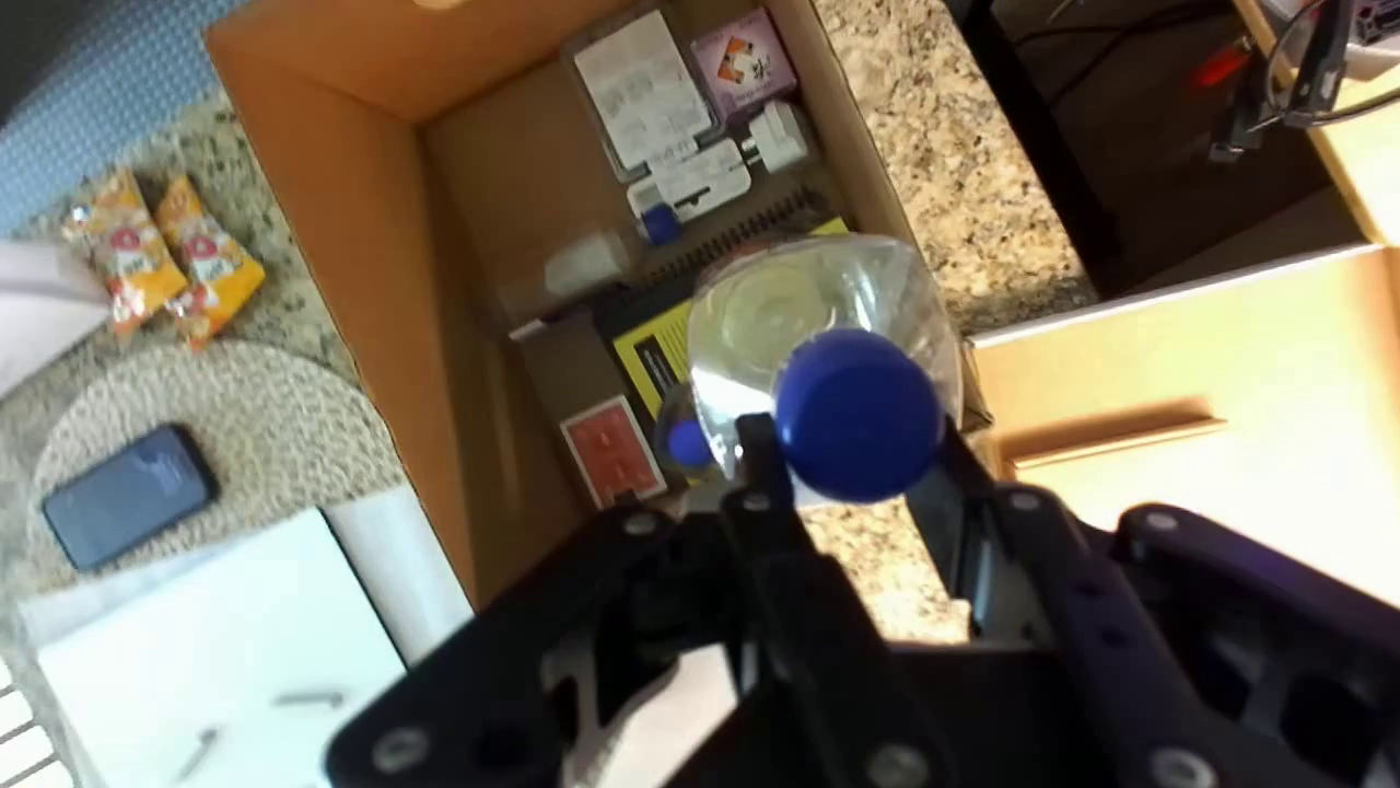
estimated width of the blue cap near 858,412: 3 cm
